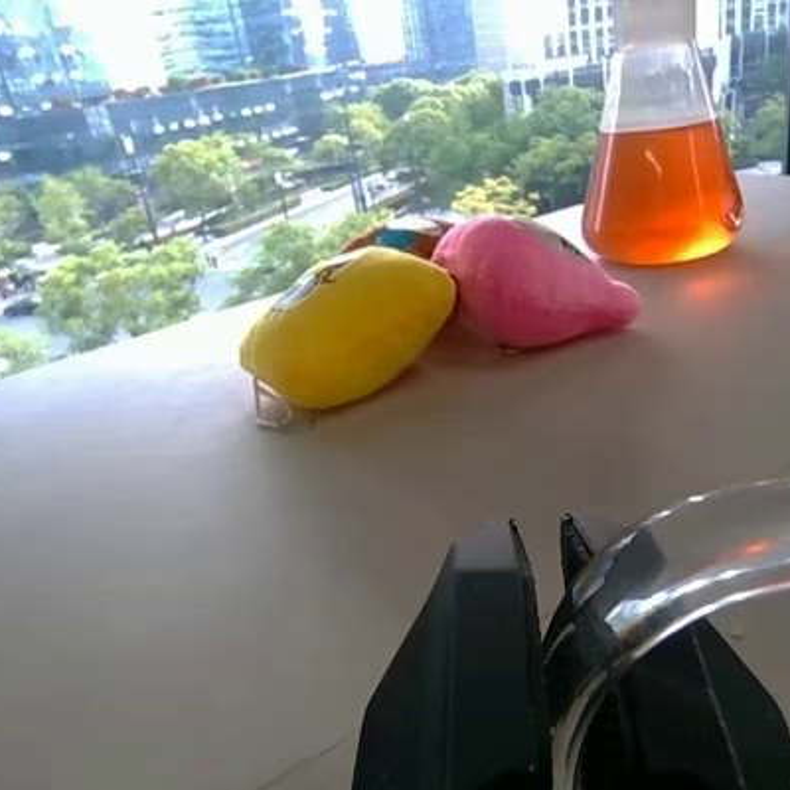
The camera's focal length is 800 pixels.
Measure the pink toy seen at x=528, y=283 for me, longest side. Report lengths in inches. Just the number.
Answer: 3.3
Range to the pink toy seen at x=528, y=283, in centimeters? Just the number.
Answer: 36.0
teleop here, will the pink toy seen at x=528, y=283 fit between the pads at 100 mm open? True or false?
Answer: True.
